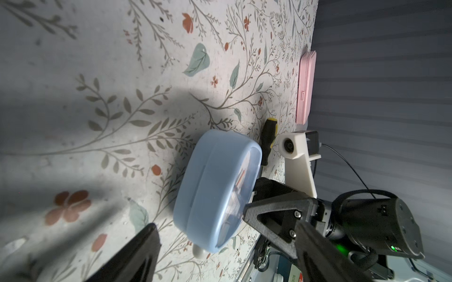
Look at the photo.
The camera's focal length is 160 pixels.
The gap from the gripper tips to the screwdriver is around 20.2 centimeters.
